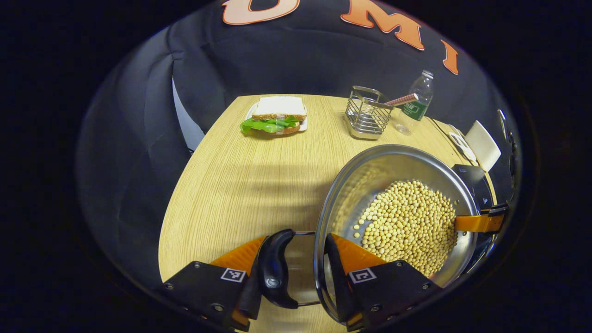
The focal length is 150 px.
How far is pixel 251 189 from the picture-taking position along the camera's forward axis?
0.664 ft

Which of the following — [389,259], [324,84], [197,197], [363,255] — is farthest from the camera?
[324,84]

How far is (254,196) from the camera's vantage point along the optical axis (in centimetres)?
19.5

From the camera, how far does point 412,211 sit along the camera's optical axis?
0.16m

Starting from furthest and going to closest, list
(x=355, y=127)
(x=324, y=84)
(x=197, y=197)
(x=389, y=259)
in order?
(x=324, y=84) > (x=355, y=127) > (x=197, y=197) > (x=389, y=259)

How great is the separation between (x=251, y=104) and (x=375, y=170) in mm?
379

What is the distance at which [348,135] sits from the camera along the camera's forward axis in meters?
0.29

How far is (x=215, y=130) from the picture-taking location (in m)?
0.30

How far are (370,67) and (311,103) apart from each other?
0.29 m

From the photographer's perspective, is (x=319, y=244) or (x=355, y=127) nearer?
(x=319, y=244)

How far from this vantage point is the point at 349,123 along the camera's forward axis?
29.1 centimetres

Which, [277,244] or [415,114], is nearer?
[277,244]

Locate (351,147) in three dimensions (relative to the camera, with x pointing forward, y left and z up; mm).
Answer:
(263, -107, 47)

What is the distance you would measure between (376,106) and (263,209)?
26.0cm

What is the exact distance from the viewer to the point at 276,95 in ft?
1.44

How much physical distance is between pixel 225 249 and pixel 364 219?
183 mm

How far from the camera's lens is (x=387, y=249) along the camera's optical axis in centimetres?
13.4

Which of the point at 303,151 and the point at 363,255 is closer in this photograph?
the point at 363,255

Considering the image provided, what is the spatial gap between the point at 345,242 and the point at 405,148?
158 mm

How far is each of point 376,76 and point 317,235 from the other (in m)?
0.58

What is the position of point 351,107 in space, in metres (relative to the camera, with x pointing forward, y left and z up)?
(0.288, -0.127, 0.156)

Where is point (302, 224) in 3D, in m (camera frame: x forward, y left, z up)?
(0.172, -0.009, -0.077)

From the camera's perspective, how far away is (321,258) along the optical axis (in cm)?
8.9
